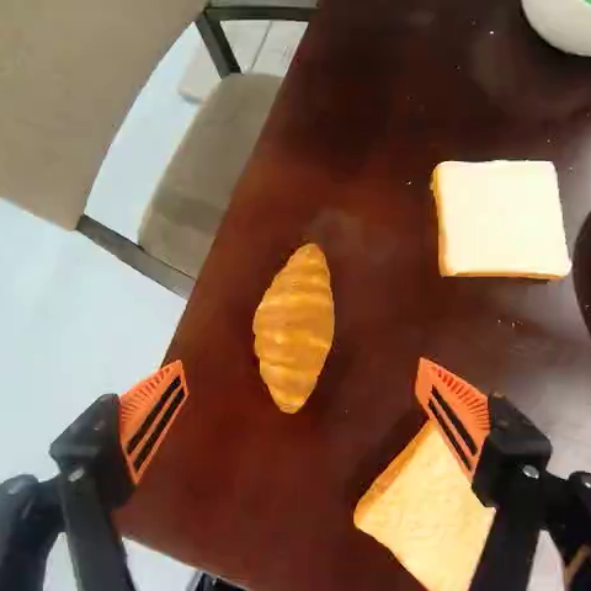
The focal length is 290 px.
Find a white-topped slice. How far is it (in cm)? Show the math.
Position in the image: (499, 221)
Opposite edges: (437, 221), (562, 218)
Apparent size = sqrt((562 - 437)^2 + (221 - 218)^2) = 125 px
Real size: about 11.6 cm
Distance from the camera = focal length * real size / apparent size = 290 * 11.6 / 125 = 26.9 cm
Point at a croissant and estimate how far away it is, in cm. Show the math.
Position in the image: (296, 328)
Opposite edges: (293, 254), (293, 413)
Apparent size = 413 - 254 = 159 px
Real size: about 13.5 cm
Distance from the camera = focal length * real size / apparent size = 290 * 13.5 / 159 = 24.6 cm
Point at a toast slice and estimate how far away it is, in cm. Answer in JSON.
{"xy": [437, 510], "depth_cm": 23.2}
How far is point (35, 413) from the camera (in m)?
0.976
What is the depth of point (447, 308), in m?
0.275
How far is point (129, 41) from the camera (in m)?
0.396
